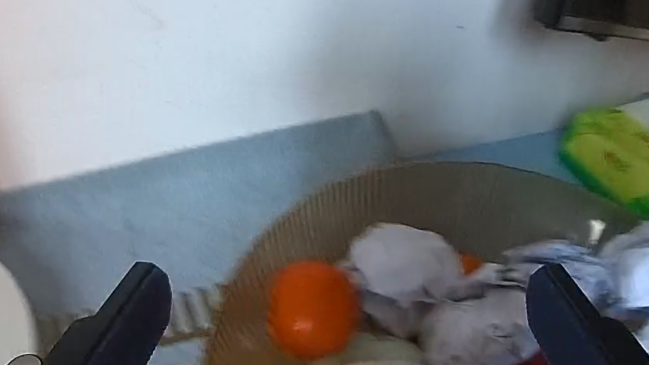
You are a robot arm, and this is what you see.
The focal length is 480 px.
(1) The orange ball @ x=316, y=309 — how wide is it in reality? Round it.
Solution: 3 cm
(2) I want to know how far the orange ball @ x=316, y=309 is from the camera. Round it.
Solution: 17 cm
